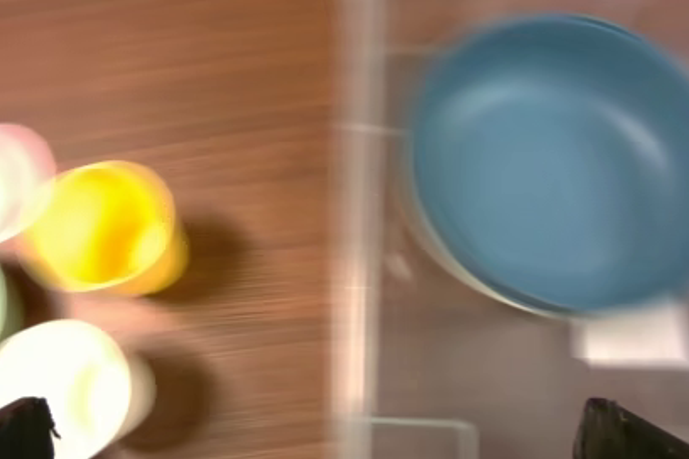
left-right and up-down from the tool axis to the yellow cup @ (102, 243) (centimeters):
left by 14.5, then down by 9.7
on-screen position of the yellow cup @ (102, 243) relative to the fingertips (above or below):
above
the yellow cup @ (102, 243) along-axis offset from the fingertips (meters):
0.255
